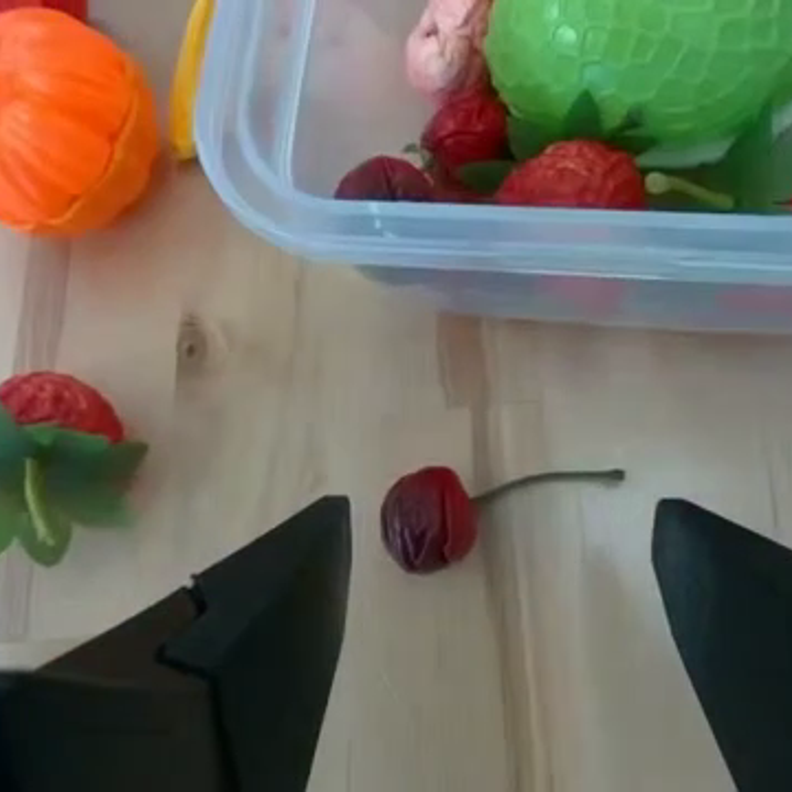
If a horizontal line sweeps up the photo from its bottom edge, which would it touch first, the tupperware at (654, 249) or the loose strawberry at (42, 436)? the loose strawberry
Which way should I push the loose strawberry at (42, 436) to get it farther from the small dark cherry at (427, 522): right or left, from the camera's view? left
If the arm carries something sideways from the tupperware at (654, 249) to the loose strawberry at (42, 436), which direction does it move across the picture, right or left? left
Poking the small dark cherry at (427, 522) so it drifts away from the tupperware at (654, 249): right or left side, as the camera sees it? right
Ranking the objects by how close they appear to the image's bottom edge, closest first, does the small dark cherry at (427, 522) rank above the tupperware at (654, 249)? yes
